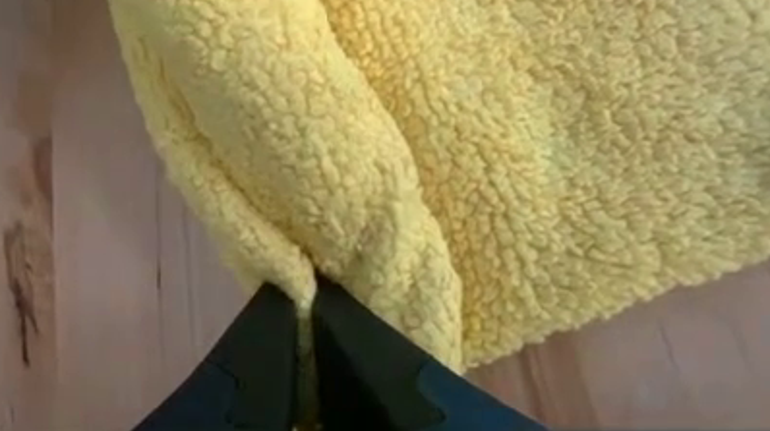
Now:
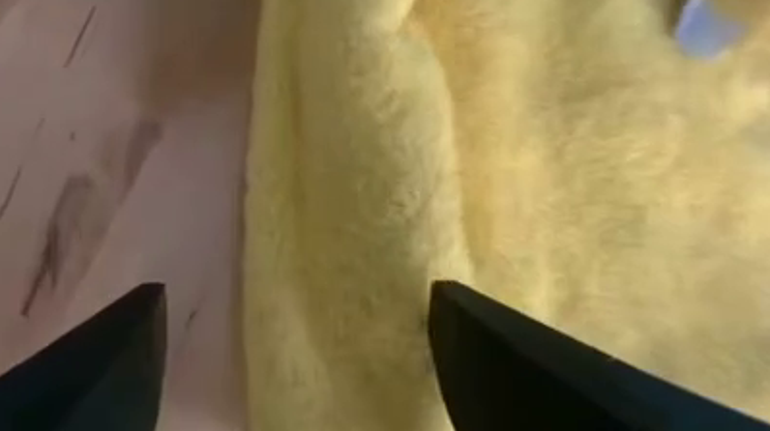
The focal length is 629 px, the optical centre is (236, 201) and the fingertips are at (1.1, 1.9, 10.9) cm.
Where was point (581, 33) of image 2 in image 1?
out of view
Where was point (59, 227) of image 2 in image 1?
[16, 278]
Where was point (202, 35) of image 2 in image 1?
[42, 26]
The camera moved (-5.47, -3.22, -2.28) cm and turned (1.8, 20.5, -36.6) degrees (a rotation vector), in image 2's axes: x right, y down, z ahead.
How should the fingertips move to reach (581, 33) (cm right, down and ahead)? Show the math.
Match in image 1: out of view, so can't triangulate
Estimated depth ≈ 16.7 cm
Right of the camera = (x − centre x) × depth ÷ focal length = (581 − 236) × 16.7 ÷ 629 = 9.2 cm
Down from the camera = (y − centre y) × depth ÷ focal length = (33 − 201) × 16.7 ÷ 629 = -4.5 cm
From the fingertips = (right, down, depth) − fingertips = (9.2, -4.5, 16.7) − (1.1, 1.9, 10.9) = (8.1, -6.4, 5.8) cm
If I closed now, would that point be between the fingertips? no
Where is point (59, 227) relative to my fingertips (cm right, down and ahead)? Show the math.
Match in image 1: (16, 278)
Lens distortion: small
With the camera's turn undone = (16, 278) rotated by (-1.8, -20.5, 36.6) degrees = (-282, 55)
Disparity in x = -282 − 59 = -341 px
Pixels from centre = -282 − 236 = -518 px
Depth = (focal length × move right − pixels from centre × move ahead) ÷ disparity = (629 × (-5.47) − (-518) × (-2.28)) ÷ (-341) = (-3440.63 − 1181.04) ÷ (-341) = -4621.67 ÷ (-341) = 13.6 cm
Right of the camera = (x − centre x) × depth ÷ focal length = (59 − 236) × 13.6 ÷ 629 = -3.8 cm
Down from the camera = (y − centre y) × depth ÷ focal length = (227 − 201) × 13.6 ÷ 629 = 0.6 cm
From the fingertips = (right, down, depth) − fingertips = (-3.8, 0.6, 13.6) − (1.1, 1.9, 10.9) = (-4.9, -1.3, 2.7) cm
If I closed now, would that point be between the fingertips? no
